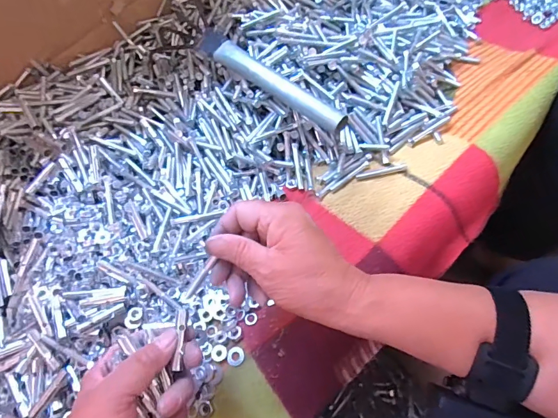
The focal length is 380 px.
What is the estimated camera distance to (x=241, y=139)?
462 mm

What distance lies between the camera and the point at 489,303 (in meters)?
0.258

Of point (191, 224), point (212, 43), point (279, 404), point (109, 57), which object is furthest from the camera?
point (109, 57)

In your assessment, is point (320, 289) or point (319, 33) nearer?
point (320, 289)

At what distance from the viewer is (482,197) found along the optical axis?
0.444 meters

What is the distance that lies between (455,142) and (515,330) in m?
0.269

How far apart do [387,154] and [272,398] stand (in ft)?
0.959

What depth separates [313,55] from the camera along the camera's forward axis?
1.554 feet

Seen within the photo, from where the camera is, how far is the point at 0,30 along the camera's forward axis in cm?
45.6

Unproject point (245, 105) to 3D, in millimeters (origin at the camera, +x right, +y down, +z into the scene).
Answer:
(-41, -127, 469)

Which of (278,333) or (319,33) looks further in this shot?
(319,33)

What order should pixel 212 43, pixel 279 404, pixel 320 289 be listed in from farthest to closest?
pixel 212 43
pixel 279 404
pixel 320 289

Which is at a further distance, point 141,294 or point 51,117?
point 51,117

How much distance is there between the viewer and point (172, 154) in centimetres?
46.7

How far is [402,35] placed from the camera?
492 millimetres

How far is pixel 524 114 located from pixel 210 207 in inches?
15.72

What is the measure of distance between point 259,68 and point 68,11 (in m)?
0.268

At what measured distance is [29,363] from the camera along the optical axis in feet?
1.182

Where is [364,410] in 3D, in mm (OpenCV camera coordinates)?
(119, 281, 531)

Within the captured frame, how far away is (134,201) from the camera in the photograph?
425mm

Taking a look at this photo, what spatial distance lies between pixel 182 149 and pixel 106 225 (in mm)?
127

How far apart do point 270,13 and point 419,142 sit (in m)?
0.255

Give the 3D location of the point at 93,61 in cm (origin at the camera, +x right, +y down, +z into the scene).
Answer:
(-25.4, -20.2, 52.4)
